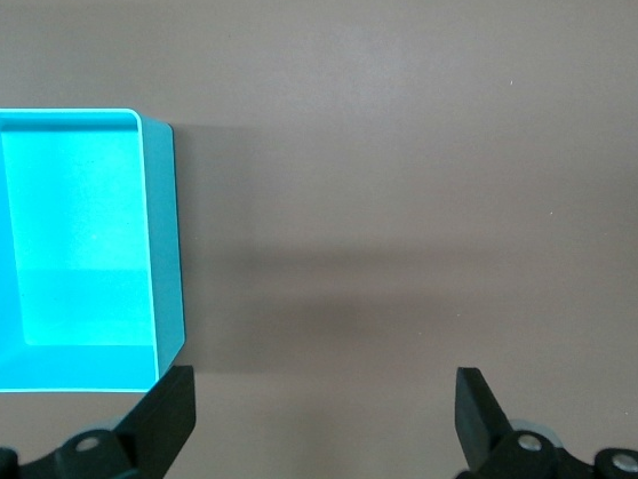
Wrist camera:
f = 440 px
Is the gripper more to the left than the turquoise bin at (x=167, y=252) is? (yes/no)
No
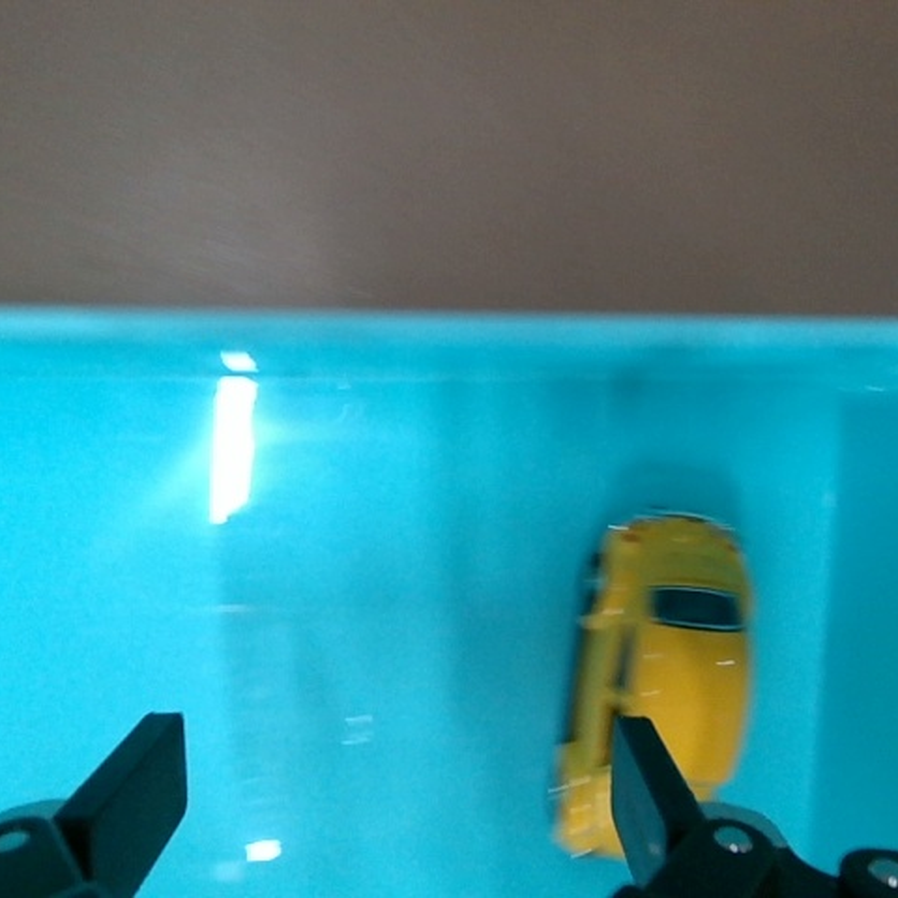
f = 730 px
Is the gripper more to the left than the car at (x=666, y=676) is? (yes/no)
Yes
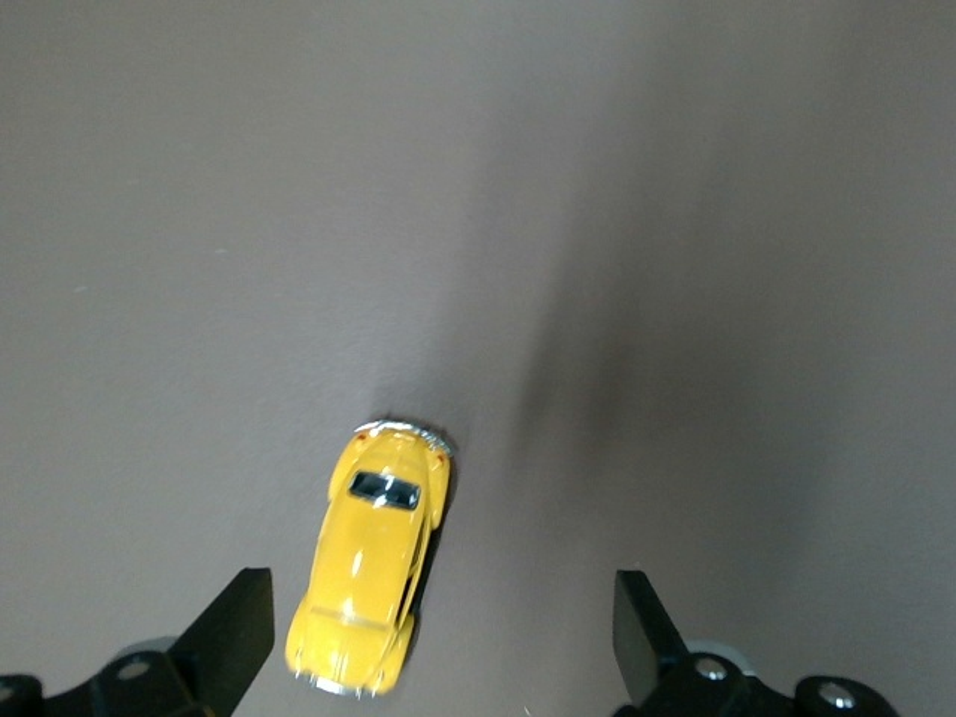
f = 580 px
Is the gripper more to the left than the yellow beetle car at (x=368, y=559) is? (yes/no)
No
